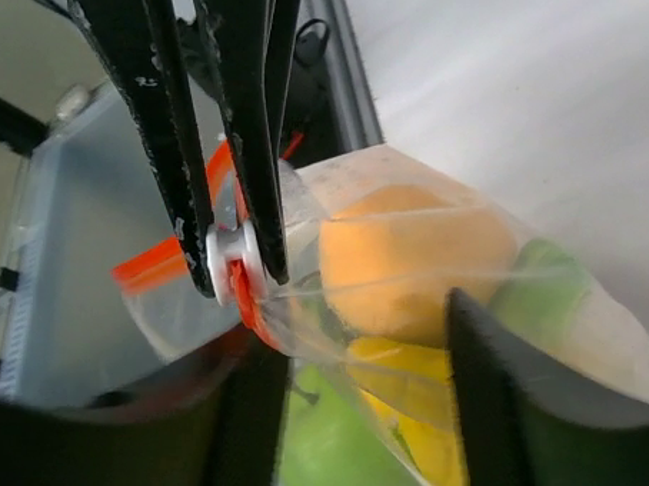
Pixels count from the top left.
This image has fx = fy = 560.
Of pixel [130, 330] and pixel [187, 175], nearest the camera position is pixel [187, 175].
Of pixel [569, 136] and pixel [145, 363], nearest the camera position is pixel [569, 136].
Of pixel [176, 152] and pixel [581, 197], nearest the camera position is pixel [176, 152].
Relative to the camera, pixel [542, 370] sits at a depth of eighty-nine millimetres.
The distance of pixel [145, 363] from pixel [130, 330] is about fifty-one millimetres.
